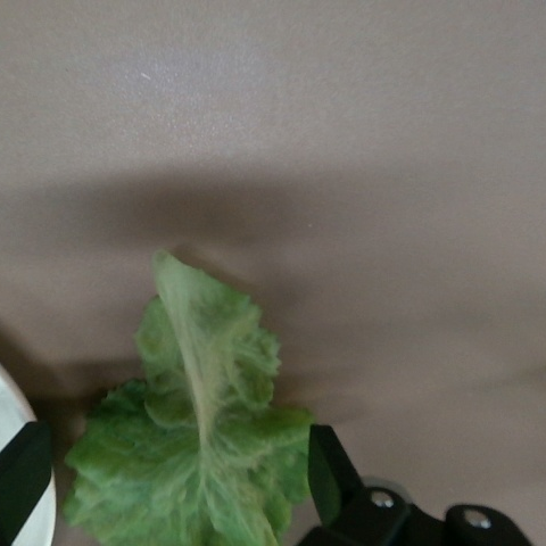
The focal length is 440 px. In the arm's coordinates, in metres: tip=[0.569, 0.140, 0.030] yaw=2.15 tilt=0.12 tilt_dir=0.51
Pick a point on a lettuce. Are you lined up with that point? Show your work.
Lettuce: pixel (185, 460)
Spot straight below the gripper: (187, 401)
Error right in the image ≈ -0.001 m
Error up in the image ≈ -0.029 m
Image right, in the arm's axes = (cos(yaw), sin(yaw)) = (cos(2.15), sin(2.15)) = (-0.547, 0.837)
Image up, in the arm's axes = (-sin(yaw), cos(yaw)) = (-0.837, -0.547)
Move = error right × image right + error up × image up = -0.001 × (-0.547, 0.837) + (-0.029) × (-0.837, -0.547) = (0.025, 0.015) m
Target = tip + move = (0.569, 0.140) + (0.025, 0.015) = (0.594, 0.155) m
Length of the move = √(0.025² + 0.015²) = 0.029 m
Lined up (within 0.02 m)? 0.029 ≥ 0.02, so no
